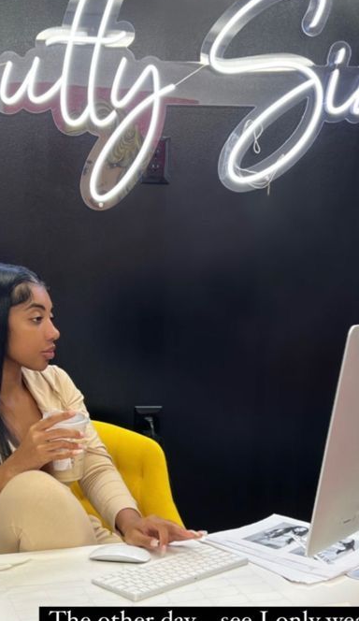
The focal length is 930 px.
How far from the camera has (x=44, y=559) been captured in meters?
2.18

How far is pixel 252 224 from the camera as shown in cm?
362

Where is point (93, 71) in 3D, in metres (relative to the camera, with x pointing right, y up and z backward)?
(-0.30, 0.82, -3.28)

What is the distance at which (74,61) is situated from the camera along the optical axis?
10.7 feet

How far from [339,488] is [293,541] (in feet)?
1.40

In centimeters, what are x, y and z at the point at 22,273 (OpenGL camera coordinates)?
(-55, 13, -323)

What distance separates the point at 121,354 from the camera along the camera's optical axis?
3.45 meters

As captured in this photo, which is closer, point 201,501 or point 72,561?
point 72,561

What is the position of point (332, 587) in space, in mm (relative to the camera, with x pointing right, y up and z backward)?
(345, -624, -2057)

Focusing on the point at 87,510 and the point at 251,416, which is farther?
the point at 251,416

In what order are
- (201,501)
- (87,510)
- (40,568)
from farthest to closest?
1. (201,501)
2. (87,510)
3. (40,568)

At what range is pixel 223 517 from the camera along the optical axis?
12.0ft

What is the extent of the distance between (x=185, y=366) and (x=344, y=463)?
164 centimetres

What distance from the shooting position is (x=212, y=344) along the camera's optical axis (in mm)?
3596

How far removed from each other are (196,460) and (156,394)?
0.32m

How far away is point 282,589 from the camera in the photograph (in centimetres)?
202

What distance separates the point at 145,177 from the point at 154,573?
176 cm

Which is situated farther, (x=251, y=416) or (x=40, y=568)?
(x=251, y=416)

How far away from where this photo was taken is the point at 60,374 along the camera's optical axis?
3.28 metres

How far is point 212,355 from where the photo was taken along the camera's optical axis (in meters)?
3.60

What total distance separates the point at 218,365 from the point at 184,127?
2.96 feet

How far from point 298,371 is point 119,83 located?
4.35 feet

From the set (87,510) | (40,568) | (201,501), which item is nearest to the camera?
(40,568)
